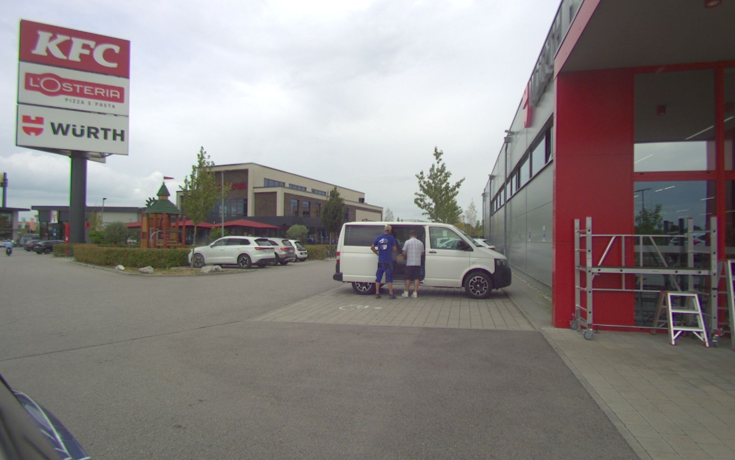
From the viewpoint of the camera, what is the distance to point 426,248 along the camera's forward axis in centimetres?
1036

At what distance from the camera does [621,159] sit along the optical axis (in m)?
6.13

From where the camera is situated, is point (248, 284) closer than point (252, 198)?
Yes

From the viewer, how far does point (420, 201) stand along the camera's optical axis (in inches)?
714

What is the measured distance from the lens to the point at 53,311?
8412mm

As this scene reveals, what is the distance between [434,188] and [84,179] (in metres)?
34.3

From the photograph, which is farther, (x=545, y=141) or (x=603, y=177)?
(x=545, y=141)

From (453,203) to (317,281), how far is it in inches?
315

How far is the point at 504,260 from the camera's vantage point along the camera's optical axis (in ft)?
33.2

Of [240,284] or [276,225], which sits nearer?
[240,284]

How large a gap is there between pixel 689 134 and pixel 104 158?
152 feet

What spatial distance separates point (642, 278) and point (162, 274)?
17.4 m

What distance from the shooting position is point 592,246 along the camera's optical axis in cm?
561

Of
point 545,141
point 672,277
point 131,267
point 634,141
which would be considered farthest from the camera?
point 131,267

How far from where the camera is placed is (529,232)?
44.0 ft

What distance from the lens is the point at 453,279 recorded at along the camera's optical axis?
10.2 m

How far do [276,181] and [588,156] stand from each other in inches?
1667

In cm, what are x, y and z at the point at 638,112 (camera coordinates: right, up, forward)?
(422, 178, 620)

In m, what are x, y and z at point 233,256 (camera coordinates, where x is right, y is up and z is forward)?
(-7.06, -1.33, 20.84)

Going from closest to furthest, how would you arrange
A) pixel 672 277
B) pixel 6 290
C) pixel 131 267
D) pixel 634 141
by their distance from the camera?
pixel 634 141 → pixel 672 277 → pixel 6 290 → pixel 131 267

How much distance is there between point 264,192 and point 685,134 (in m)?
36.8

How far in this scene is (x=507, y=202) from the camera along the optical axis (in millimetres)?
19721

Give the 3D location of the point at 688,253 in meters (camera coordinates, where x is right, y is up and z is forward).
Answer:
(4.87, -0.34, 6.07)
